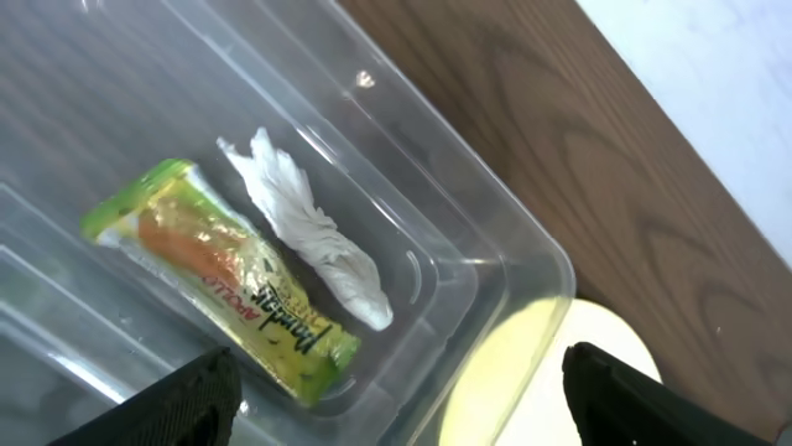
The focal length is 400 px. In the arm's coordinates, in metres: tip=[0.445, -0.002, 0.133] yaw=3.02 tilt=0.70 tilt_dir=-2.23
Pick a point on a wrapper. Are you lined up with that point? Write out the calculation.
Wrapper: at (168, 222)
Going straight down, the gripper lands at: (304, 317)
Gap right in the picture ~ -0.064 m
Gap up in the picture ~ 0.044 m
Picture right, in the arm's axes = (cos(yaw), sin(yaw)) = (cos(3.02), sin(3.02)) = (-0.993, 0.121)
Picture up, in the arm's axes = (-sin(yaw), cos(yaw)) = (-0.121, -0.993)
Move = gap right * picture right + gap up * picture up = -0.064 * (-0.993, 0.121) + 0.044 * (-0.121, -0.993) = (0.058, -0.051) m
Target = tip + move = (0.445, -0.002) + (0.058, -0.051) = (0.503, -0.053) m
Length of the move = sqrt(0.058**2 + (-0.051)**2) = 0.077 m
Lined up (within 0.02 m)? 0.077 >= 0.02, so no
